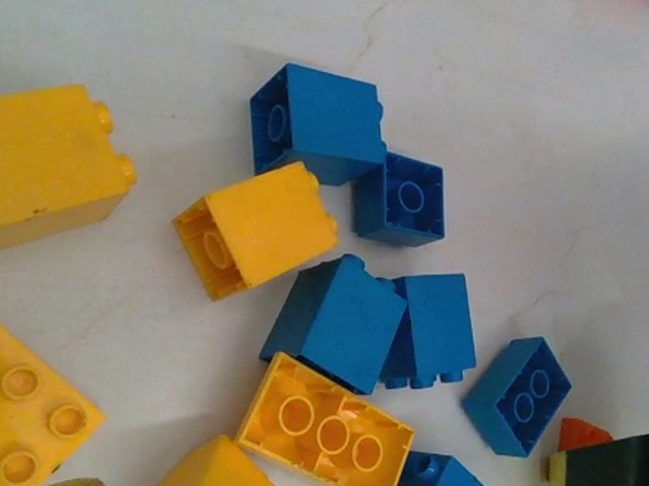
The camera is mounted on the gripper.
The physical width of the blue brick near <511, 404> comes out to 38 millimetres.
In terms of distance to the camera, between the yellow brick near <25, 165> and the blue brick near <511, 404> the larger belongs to the blue brick.
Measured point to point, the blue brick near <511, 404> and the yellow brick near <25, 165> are 202 millimetres apart.
